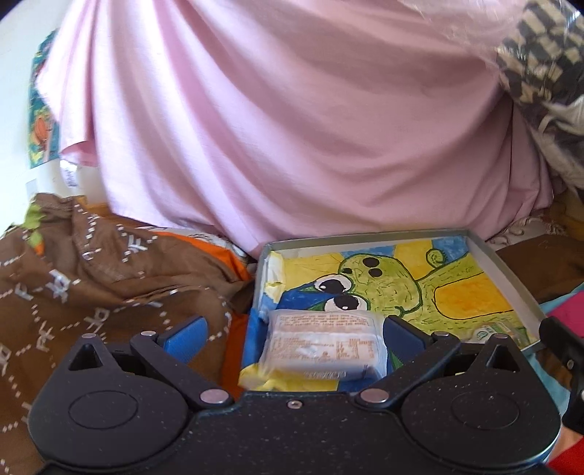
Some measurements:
**Question:** The crumpled brown cloth at column 91, row 263 and the shallow grey tray at column 511, row 270: which one is nearer to the camera? Tell me briefly.
**Answer:** The crumpled brown cloth is in front.

**Question:** Work out how far the pink sheet at column 292, row 121 is from the camera's viewpoint. [cm] Tell me briefly.
**Answer:** It's 37.9 cm away.

**Question:** Find the depth of point column 444, row 365. [cm] Tell me briefly.
**Answer:** Estimated at 7.3 cm.

**Question:** Assess if point column 446, row 71 is at a larger distance from the camera than point column 84, row 220. Return a boolean.
**Answer:** true

**Question:** Along the viewing direction, how far away is point column 466, row 282, in cm? Tell me briefly.
**Answer:** 34.5 cm, roughly.

**Question:** Next: point column 269, row 400 or point column 166, row 59, which is closer to the camera? Tell me briefly.
**Answer:** That's point column 269, row 400.

